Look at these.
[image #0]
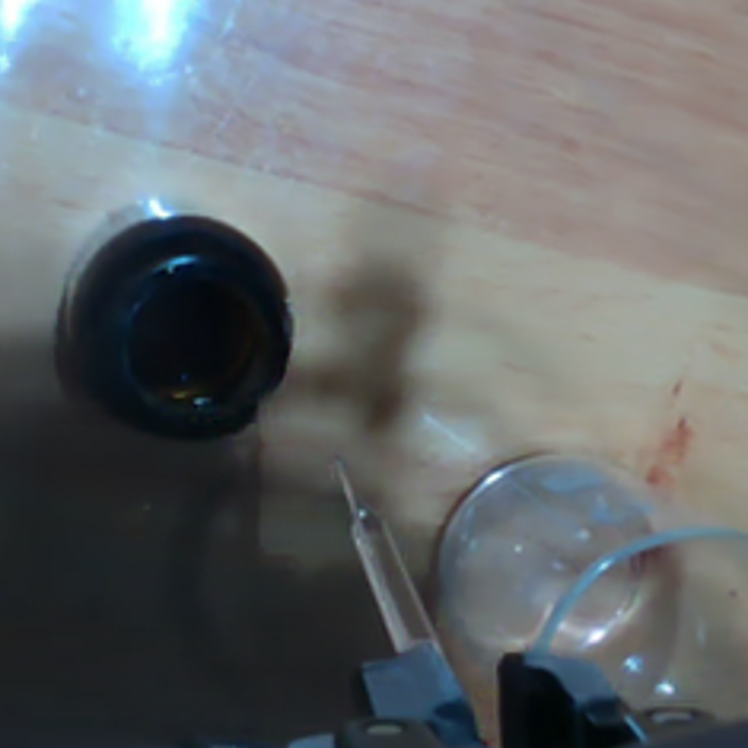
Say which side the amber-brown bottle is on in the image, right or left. Left
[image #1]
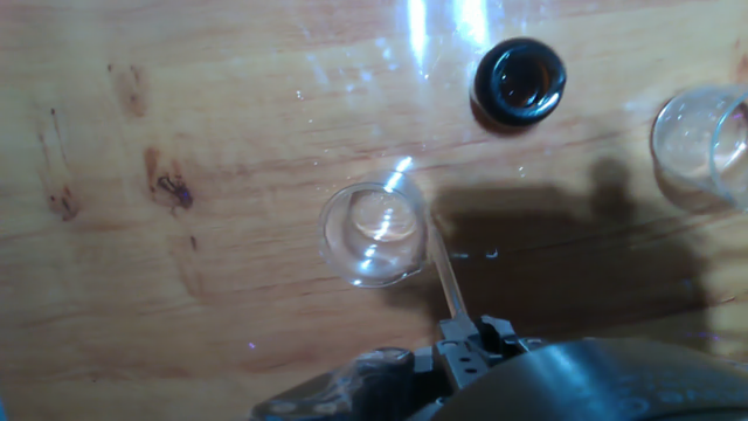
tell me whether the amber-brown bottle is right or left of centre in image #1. Right
